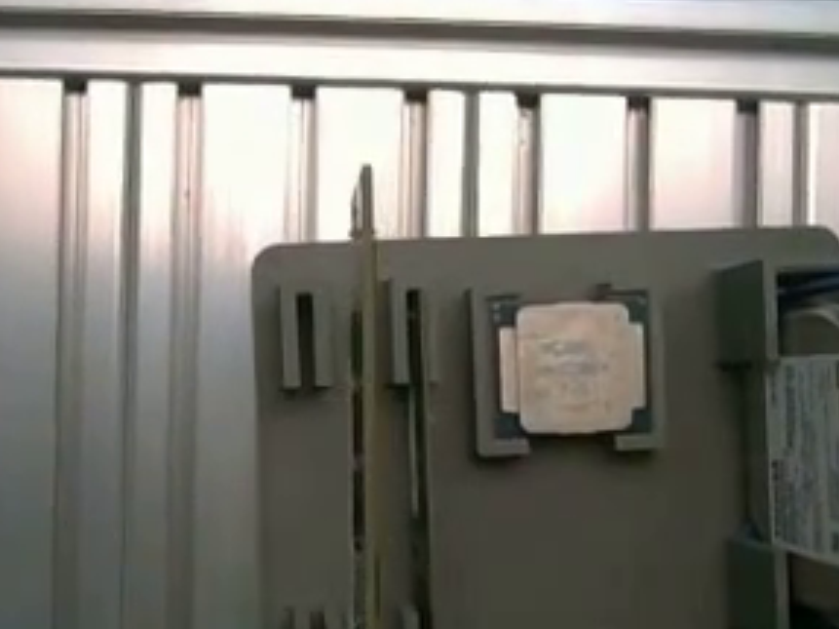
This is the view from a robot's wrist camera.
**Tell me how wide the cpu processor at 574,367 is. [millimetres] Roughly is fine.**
55

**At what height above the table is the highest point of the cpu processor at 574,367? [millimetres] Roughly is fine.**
22

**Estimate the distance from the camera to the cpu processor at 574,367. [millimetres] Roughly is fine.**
386

